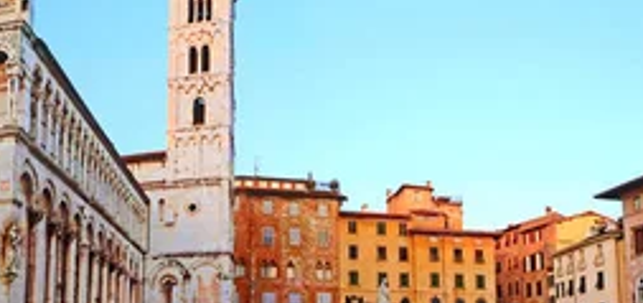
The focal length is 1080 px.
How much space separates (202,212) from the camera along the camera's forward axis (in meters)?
72.7

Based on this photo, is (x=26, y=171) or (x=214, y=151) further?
(x=214, y=151)

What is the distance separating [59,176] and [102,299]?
12477 mm

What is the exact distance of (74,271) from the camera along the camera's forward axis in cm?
4308

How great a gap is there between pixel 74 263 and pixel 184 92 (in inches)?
1297

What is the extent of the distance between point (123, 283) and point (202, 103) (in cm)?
1962

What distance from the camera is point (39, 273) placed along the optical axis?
36.4 metres

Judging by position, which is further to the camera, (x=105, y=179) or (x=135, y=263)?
(x=135, y=263)

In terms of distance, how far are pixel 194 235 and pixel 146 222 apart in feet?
10.9

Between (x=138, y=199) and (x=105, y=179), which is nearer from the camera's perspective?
(x=105, y=179)

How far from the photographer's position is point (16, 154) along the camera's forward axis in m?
33.1

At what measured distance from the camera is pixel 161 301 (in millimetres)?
71392

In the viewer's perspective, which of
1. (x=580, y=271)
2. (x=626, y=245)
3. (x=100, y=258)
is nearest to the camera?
(x=100, y=258)

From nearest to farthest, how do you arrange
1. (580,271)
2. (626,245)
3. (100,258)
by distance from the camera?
(100,258) < (626,245) < (580,271)

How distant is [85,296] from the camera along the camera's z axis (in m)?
45.4

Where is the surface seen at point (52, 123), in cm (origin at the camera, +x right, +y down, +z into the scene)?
(-999, -102, 3954)

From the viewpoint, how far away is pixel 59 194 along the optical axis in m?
40.0

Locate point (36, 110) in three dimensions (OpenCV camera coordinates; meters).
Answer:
(-9.76, -1.38, 36.48)

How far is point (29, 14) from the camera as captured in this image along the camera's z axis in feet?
118

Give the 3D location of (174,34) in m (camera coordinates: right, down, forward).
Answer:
(-10.57, -8.35, 76.53)

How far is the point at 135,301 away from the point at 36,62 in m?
32.2

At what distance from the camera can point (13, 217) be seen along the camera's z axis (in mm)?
32766

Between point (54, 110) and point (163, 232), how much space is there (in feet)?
111
